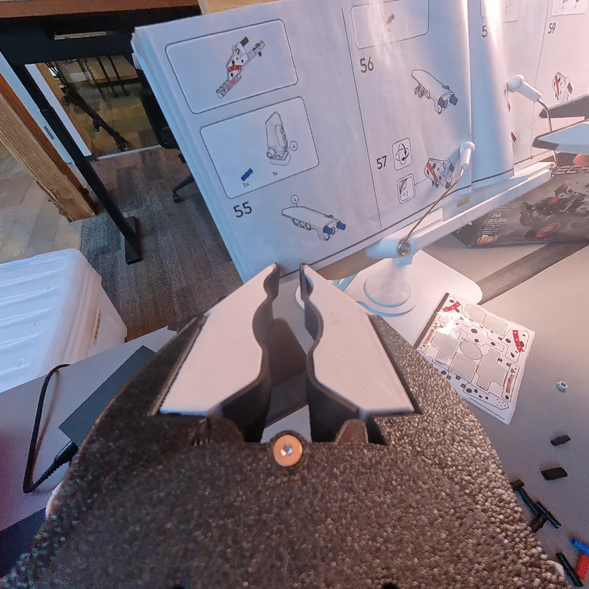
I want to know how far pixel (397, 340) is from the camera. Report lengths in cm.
8.6 centimetres
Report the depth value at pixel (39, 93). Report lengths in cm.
109.1 centimetres
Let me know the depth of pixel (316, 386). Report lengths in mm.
71 millimetres
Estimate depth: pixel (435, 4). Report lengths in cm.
14.4 centimetres
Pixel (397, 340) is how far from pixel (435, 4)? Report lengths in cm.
19.9 centimetres
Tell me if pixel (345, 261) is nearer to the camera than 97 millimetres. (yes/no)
No
